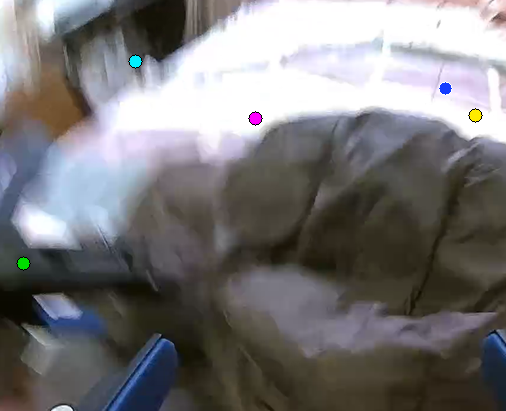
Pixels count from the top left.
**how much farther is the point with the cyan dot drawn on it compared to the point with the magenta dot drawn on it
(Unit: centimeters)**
85.7 centimeters

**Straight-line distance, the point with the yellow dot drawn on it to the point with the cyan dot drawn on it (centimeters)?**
138.1 centimeters

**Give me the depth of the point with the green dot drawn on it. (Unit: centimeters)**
14.7 centimeters

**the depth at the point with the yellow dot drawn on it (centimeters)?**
43.7 centimeters

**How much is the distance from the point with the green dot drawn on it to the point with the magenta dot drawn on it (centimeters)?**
47.2 centimeters

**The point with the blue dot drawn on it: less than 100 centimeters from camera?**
yes

